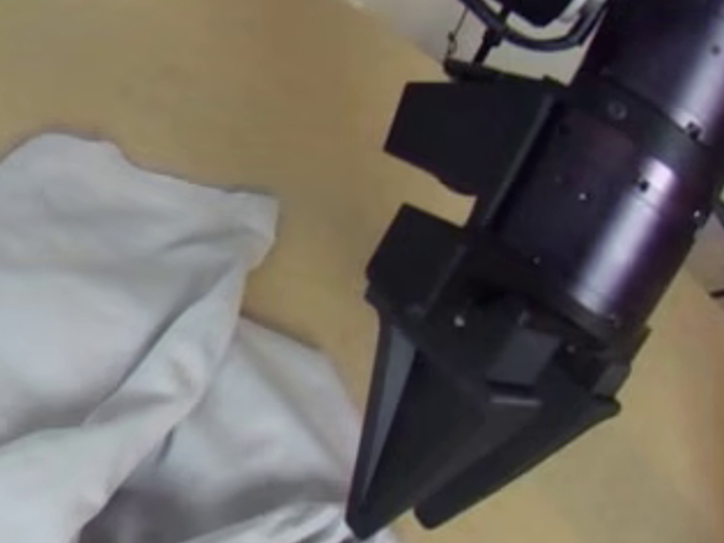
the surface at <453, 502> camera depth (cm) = 28.1
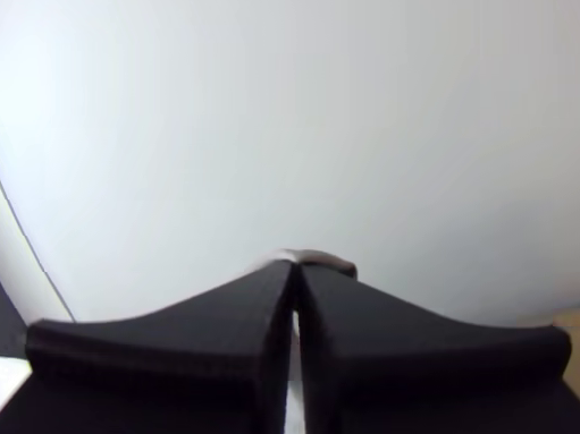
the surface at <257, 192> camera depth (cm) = 70.5
